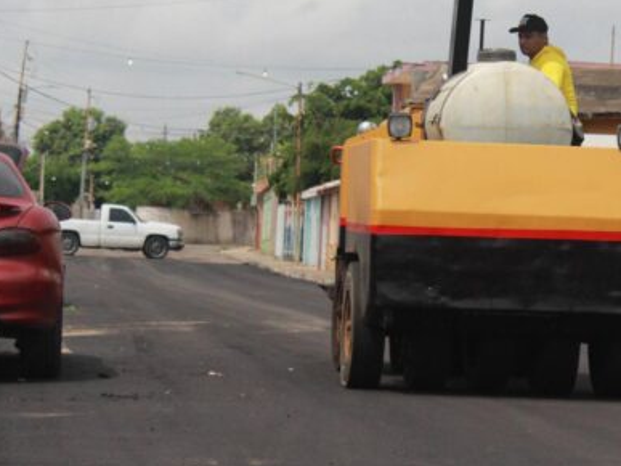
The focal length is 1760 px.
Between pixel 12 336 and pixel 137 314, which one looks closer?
pixel 12 336

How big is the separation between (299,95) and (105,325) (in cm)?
5491

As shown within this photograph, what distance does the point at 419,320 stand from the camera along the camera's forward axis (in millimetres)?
11352

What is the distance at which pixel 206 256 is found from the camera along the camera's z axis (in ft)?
236

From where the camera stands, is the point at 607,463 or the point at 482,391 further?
the point at 482,391

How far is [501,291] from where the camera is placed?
11.1 meters

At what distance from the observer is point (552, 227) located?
11052mm

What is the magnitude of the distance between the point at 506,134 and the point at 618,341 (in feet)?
5.17

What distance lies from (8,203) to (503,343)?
3459 mm

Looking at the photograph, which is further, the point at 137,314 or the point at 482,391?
the point at 137,314

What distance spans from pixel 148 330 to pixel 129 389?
6709mm

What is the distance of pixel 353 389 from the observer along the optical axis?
1170 centimetres

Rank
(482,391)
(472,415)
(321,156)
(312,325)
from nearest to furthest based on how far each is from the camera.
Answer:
(472,415), (482,391), (312,325), (321,156)

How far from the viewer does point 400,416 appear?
9.96 meters

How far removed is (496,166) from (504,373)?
70.1 inches

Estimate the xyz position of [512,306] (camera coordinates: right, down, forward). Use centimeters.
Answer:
(127, 46, 1106)

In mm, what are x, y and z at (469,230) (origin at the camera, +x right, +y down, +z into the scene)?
(1000, -15, 11057)

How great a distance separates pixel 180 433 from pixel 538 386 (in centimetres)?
415

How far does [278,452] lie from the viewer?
8.20 meters

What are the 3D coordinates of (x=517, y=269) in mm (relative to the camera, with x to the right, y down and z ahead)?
(1306, 228, 11071)

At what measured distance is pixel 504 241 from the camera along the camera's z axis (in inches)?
436

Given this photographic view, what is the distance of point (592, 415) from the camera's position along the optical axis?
10.5 m

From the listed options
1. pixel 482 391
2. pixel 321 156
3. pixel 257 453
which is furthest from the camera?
pixel 321 156
